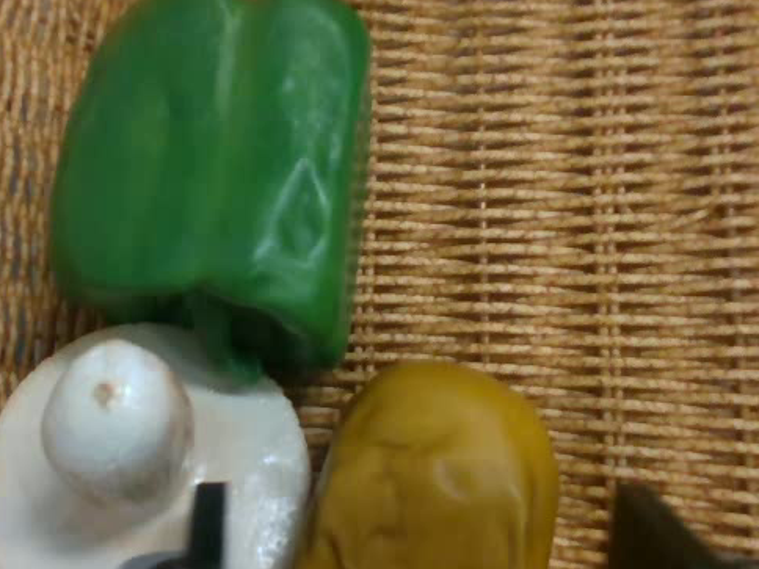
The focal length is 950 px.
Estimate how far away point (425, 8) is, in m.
0.250
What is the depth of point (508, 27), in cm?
24.5
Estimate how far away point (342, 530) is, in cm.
18.0
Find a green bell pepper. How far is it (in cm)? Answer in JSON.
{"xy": [220, 159], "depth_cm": 19.1}
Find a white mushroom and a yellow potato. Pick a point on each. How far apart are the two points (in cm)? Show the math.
White mushroom: at (140, 464), depth ≈ 16.9 cm
Yellow potato: at (432, 502), depth ≈ 17.7 cm
Gap in the image plane ≈ 5.4 cm
Depth gap = 17.7 − 16.9 = 0.8 cm
Straight-line distance = √(gap in the image plane² + depth gap²) = √(5.4² + 0.8²) = 5.5 cm
